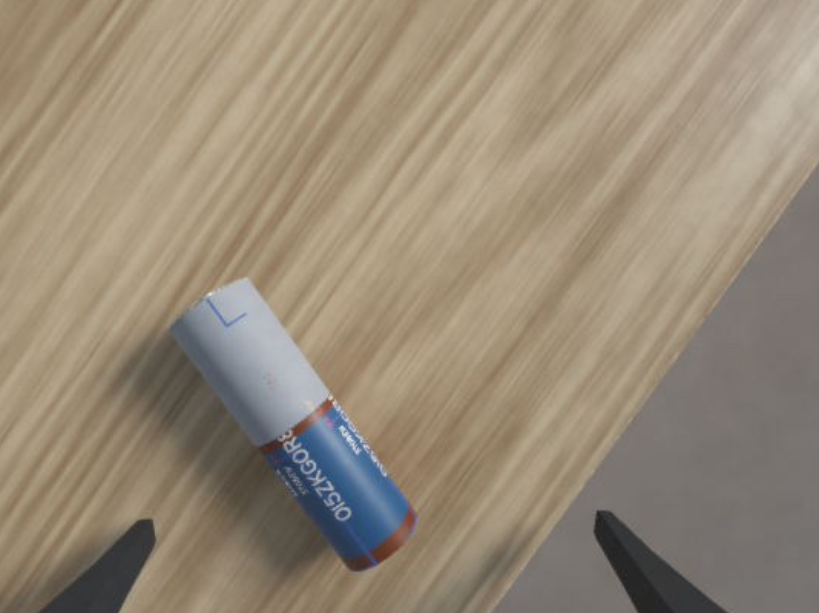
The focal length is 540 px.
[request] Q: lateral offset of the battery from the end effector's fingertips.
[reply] Left by 17 mm
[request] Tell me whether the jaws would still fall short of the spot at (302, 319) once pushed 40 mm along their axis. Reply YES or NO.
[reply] NO
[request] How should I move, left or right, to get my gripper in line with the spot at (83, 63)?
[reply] Left
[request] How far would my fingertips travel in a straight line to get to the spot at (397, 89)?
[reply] Roughly 107 mm
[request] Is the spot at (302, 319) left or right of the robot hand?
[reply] Left
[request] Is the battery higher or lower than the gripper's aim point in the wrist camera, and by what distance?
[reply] Up by 32 mm
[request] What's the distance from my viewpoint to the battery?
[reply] Roughly 115 mm
